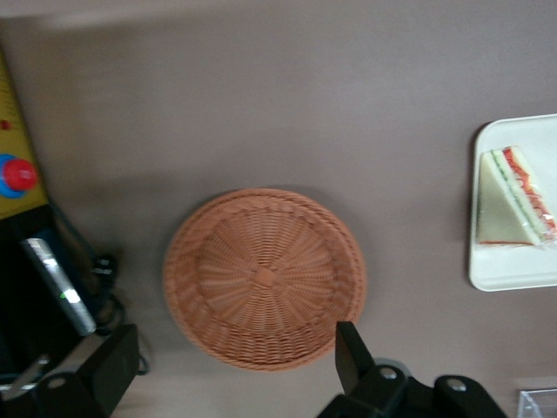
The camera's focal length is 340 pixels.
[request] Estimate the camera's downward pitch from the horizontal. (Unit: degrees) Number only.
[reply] 75
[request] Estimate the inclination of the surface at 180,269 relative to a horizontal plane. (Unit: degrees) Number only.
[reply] 58
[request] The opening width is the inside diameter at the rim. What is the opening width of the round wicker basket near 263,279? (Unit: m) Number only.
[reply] 0.272
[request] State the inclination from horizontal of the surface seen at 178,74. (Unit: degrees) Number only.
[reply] 0
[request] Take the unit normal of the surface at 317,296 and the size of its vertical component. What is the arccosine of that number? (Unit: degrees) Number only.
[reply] 3
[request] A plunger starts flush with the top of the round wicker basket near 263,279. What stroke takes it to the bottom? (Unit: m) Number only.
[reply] 0.043
